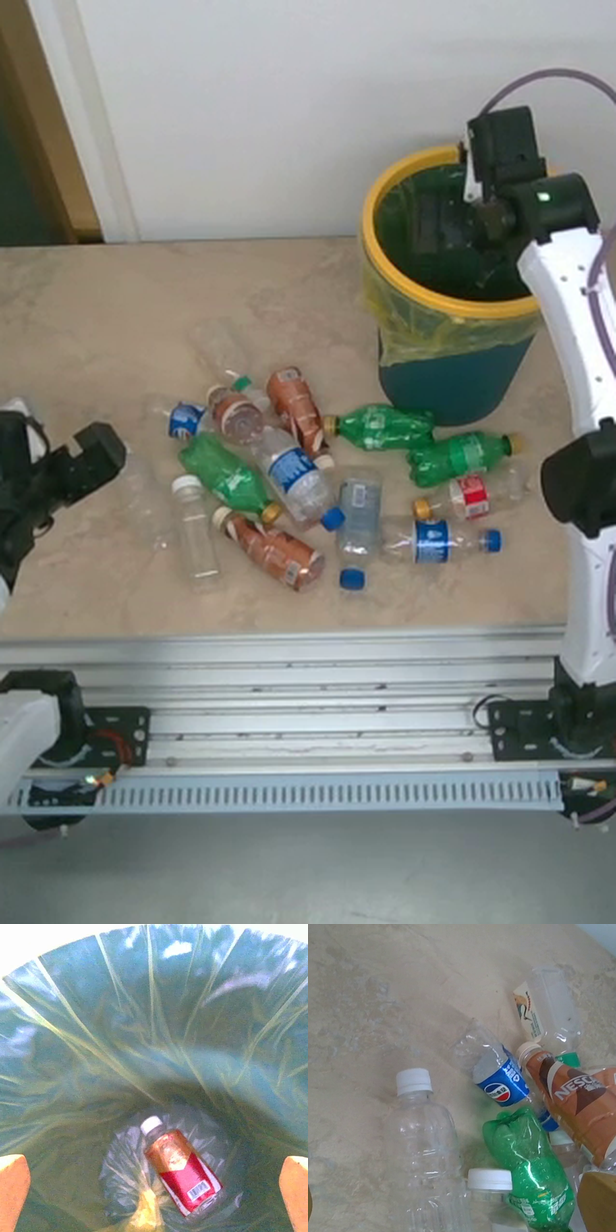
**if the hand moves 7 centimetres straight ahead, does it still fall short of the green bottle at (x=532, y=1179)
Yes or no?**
yes

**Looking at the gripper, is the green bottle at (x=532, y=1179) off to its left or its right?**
right

